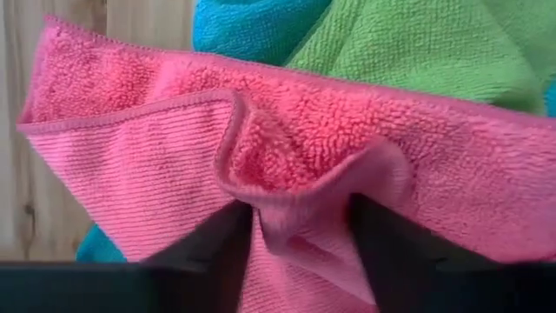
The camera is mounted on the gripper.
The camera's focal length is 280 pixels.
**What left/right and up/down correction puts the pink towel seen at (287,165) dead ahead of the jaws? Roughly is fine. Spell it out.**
Seven millimetres to the left, eighteen millimetres up.

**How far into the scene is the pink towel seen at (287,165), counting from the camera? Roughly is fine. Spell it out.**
One hundred two millimetres.

